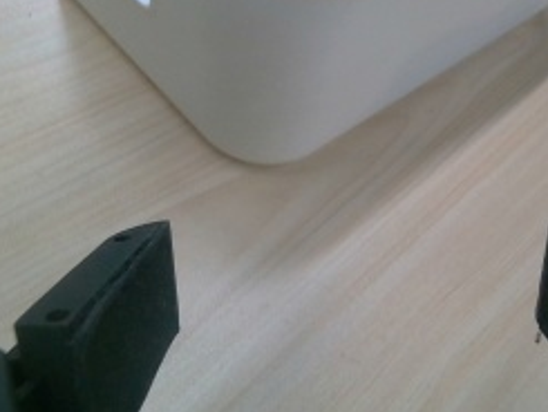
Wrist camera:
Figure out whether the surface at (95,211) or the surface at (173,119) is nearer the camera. The surface at (95,211).
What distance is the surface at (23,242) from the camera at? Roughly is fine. 7 inches.
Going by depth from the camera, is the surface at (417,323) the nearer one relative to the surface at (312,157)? Yep.
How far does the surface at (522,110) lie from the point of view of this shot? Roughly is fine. 10 inches.
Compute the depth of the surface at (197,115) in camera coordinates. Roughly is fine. 8 inches.
